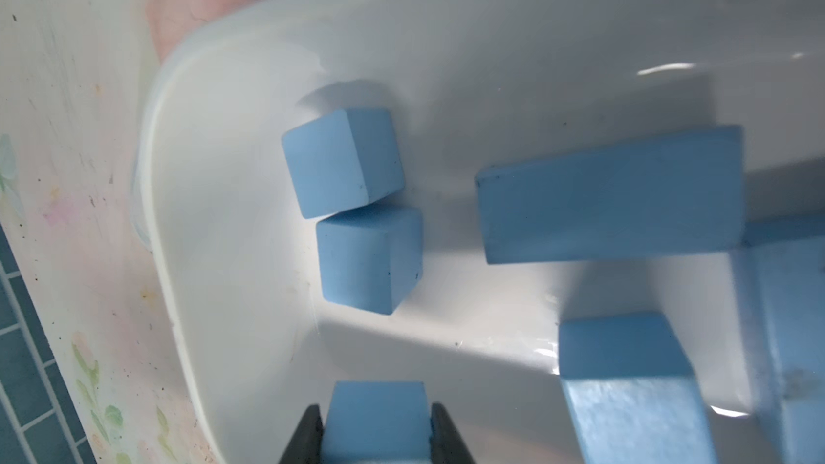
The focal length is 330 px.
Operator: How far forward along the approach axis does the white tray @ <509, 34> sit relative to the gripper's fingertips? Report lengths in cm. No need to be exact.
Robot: 6 cm
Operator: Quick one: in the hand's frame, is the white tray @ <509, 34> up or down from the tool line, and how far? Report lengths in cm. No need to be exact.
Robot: up 9 cm
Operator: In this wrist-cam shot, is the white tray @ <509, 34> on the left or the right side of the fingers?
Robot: right
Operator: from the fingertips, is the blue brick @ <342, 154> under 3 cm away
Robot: nope
